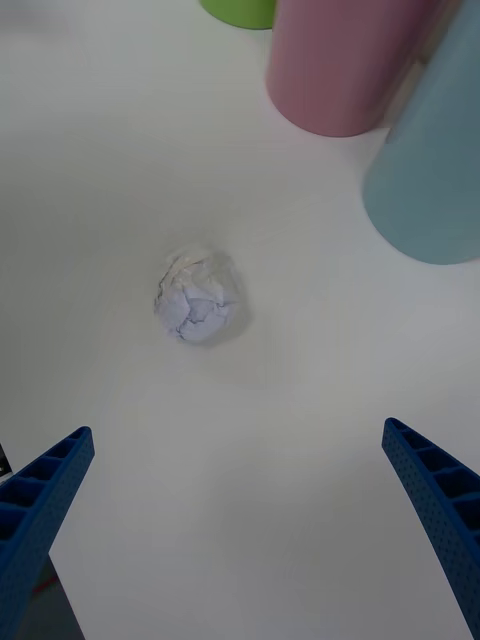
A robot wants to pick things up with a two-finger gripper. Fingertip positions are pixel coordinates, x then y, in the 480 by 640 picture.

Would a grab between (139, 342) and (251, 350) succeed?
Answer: No

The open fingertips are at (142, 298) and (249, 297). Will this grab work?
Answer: Yes

